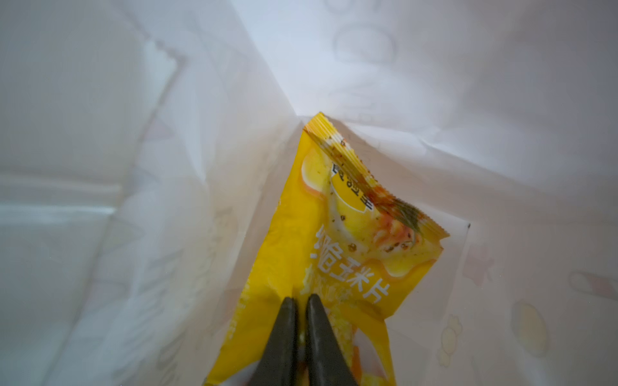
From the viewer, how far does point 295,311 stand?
85mm

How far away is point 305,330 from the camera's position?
84 millimetres

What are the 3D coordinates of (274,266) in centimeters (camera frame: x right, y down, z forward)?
(-1.3, 3.7, 10.3)

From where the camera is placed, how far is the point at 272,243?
4.24 inches

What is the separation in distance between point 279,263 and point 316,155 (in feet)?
0.180

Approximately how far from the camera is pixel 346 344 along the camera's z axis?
11.0 cm

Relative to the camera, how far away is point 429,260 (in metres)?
0.128

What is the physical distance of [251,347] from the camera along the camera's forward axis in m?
0.084

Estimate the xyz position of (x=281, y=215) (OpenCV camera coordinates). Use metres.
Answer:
(-0.010, 0.016, 0.112)

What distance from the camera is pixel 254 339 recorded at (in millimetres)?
86

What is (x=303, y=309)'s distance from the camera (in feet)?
0.303

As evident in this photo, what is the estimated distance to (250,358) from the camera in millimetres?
82

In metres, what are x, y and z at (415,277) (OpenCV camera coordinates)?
(0.070, 0.053, 0.130)
